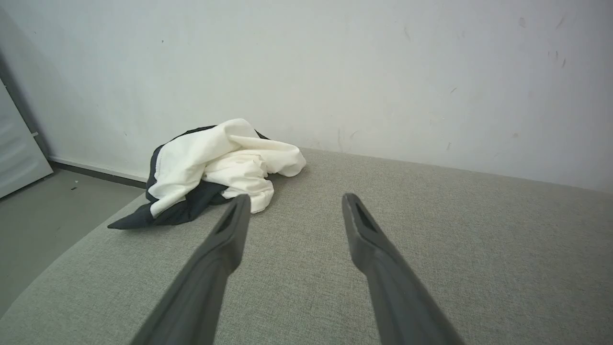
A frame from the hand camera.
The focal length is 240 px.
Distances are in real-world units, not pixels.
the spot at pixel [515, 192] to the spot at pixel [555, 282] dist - 18 cm.
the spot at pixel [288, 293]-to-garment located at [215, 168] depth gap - 9 cm.
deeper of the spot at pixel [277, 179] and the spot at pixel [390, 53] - The spot at pixel [390, 53].
